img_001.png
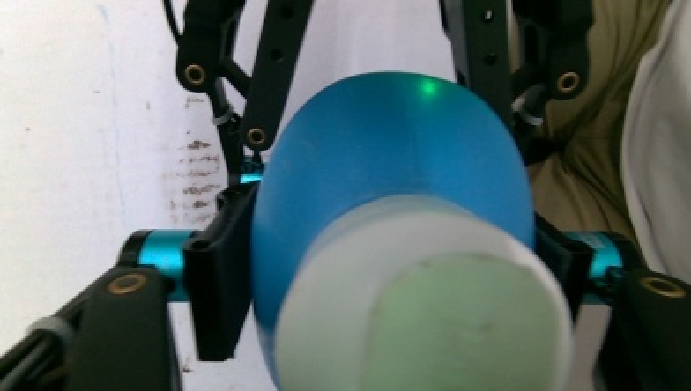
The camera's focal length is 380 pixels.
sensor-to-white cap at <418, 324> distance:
5 cm
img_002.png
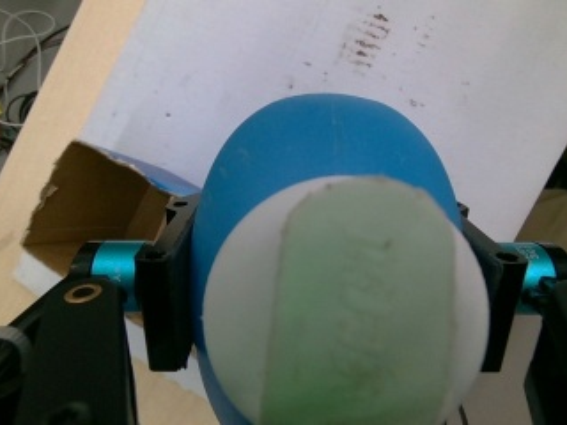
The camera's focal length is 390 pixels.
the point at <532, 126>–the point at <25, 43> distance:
143 cm
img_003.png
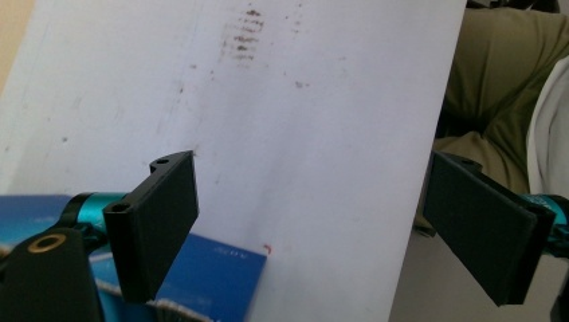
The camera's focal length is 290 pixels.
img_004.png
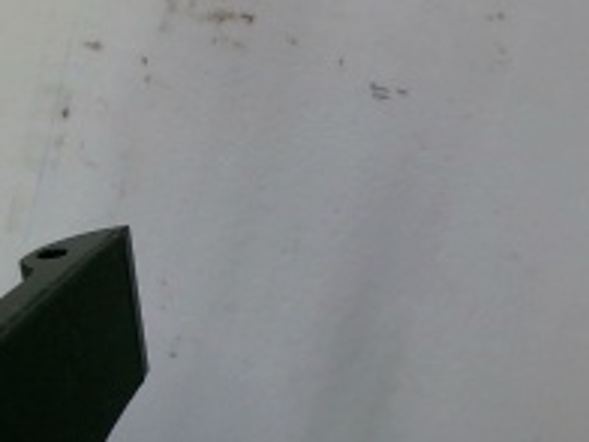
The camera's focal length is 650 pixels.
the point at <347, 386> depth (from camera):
28 cm
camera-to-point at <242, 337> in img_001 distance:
30 cm
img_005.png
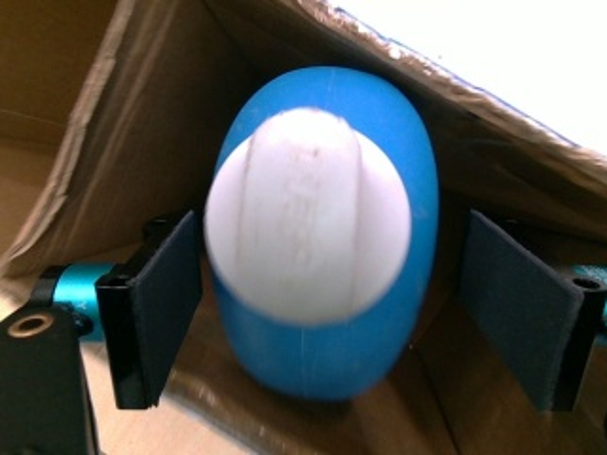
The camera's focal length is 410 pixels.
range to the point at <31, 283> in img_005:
11 cm
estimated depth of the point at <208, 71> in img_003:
34 cm
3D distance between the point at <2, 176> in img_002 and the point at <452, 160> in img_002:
56 cm
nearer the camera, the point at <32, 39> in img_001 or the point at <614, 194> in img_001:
the point at <32, 39> in img_001
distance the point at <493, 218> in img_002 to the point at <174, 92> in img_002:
39 cm
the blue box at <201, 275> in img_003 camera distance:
29 cm
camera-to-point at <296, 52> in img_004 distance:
28 cm
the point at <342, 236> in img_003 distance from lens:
32 cm
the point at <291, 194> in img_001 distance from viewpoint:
7 cm
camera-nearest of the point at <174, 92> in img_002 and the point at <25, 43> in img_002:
the point at <174, 92> in img_002
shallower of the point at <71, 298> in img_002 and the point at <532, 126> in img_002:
the point at <71, 298> in img_002
